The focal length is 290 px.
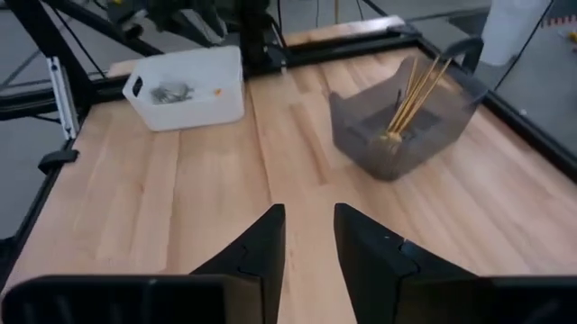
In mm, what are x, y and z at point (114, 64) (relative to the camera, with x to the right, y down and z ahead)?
(-426, -248, 720)

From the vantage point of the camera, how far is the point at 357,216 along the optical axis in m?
0.092

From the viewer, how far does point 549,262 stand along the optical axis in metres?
0.309

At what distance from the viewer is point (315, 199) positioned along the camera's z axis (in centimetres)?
39.2

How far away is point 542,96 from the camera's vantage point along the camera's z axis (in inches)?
68.53

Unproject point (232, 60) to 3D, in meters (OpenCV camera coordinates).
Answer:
(-0.102, -0.194, 0.548)

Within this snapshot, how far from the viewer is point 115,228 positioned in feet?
1.273

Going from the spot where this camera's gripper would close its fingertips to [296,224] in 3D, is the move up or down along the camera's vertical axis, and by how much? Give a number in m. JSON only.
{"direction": "down", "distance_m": 0.058}

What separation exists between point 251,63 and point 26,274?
49.8 centimetres

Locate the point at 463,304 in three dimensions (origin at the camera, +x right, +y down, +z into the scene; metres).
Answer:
(0.026, 0.021, 0.043)

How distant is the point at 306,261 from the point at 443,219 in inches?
6.92

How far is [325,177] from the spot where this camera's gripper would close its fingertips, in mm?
311

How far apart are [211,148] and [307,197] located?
0.190 metres

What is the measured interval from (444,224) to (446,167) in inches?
3.85

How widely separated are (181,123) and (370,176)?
1.090 ft

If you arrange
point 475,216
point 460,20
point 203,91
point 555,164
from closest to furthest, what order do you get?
point 475,216
point 555,164
point 203,91
point 460,20

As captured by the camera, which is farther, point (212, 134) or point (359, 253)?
point (212, 134)

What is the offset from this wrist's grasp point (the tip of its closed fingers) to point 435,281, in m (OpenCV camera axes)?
(0.015, 0.002, -0.059)

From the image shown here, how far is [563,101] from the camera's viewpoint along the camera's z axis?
1691mm

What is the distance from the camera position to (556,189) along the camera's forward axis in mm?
370

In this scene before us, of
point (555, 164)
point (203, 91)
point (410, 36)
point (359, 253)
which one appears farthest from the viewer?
point (410, 36)

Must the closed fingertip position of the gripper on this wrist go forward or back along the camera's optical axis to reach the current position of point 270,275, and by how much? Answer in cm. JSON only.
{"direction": "back", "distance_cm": 4.5}

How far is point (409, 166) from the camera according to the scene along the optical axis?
1.305 ft

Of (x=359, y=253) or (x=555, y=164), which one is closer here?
(x=359, y=253)

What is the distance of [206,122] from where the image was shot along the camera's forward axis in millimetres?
516

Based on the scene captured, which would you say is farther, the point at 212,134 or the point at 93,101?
the point at 93,101

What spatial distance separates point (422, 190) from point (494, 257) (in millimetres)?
109
